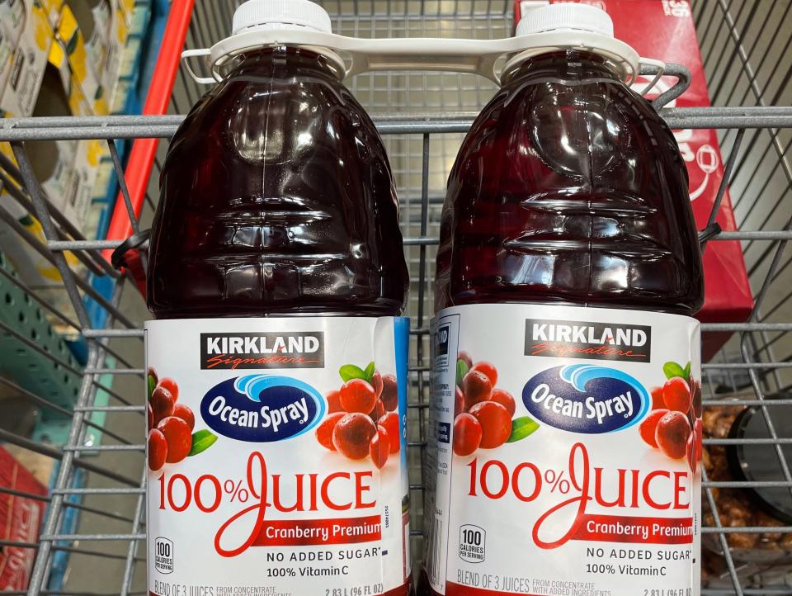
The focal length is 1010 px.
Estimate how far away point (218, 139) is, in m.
0.548
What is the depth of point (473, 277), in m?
0.542
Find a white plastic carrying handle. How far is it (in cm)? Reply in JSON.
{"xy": [419, 51], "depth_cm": 55.3}
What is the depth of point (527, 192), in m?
0.537
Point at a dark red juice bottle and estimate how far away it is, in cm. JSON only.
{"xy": [569, 196], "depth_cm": 53.1}
